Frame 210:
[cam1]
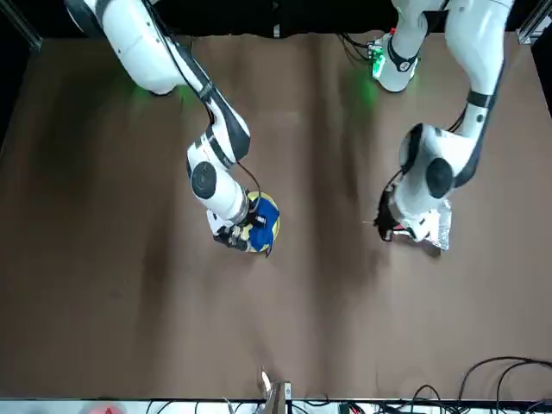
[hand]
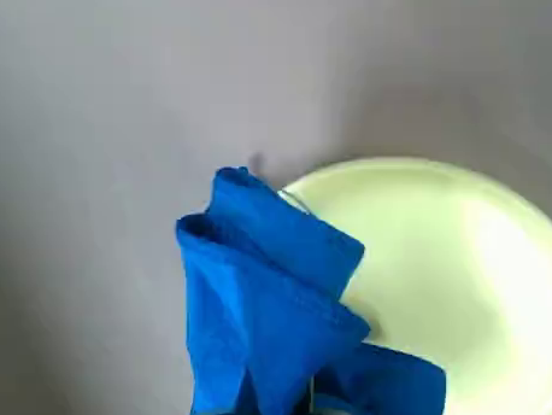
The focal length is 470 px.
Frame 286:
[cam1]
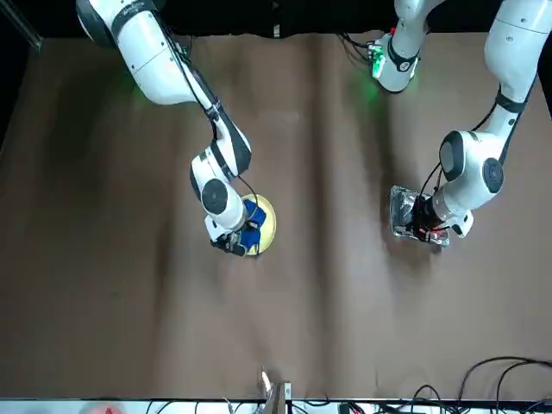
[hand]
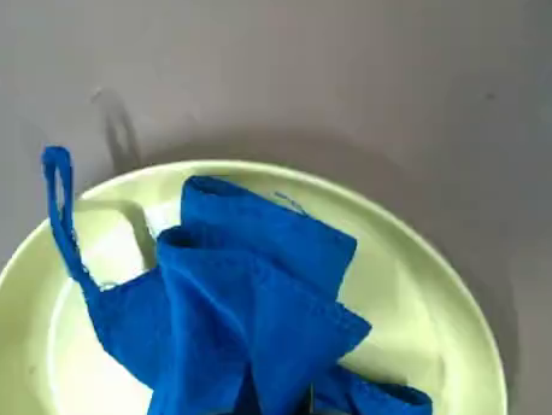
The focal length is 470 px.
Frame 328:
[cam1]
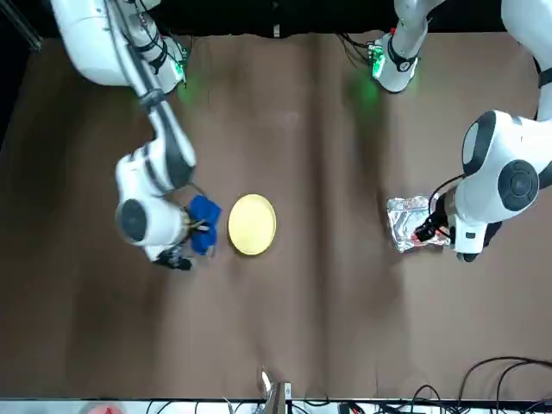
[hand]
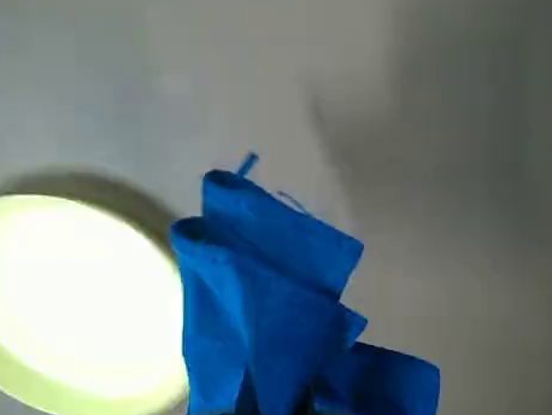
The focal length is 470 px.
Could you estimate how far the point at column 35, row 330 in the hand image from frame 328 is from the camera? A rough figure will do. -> roughly 349 millimeters
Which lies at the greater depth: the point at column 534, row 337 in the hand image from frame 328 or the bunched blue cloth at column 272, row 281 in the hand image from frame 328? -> the point at column 534, row 337 in the hand image from frame 328
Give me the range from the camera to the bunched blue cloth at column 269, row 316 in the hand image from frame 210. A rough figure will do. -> roughly 134 millimeters
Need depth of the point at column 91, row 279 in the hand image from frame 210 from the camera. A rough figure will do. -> roughly 277 millimeters
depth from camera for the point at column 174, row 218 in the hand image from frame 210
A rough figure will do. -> roughly 249 millimeters
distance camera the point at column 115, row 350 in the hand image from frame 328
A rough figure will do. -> roughly 345 millimeters
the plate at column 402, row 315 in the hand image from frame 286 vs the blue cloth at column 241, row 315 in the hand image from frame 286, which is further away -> the plate
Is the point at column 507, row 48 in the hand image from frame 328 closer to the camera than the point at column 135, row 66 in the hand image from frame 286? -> no
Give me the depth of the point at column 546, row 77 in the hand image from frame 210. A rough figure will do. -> roughly 178 millimeters
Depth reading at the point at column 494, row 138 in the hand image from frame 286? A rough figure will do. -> roughly 148 millimeters
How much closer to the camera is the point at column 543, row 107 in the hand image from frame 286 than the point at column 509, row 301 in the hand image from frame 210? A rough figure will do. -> 51 millimeters
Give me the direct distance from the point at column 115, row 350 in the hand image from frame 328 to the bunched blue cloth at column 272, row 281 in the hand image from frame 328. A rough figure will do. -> roughly 253 millimeters
